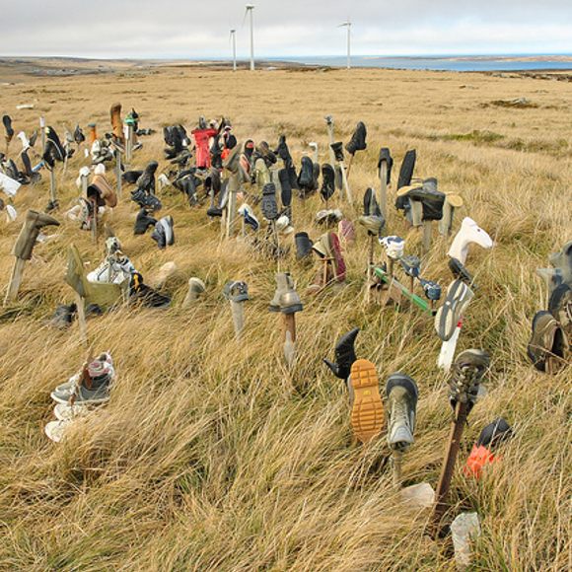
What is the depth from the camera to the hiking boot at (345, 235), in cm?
496.1
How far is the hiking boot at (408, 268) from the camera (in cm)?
327.0
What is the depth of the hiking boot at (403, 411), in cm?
190.1
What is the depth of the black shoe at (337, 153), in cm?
610.5
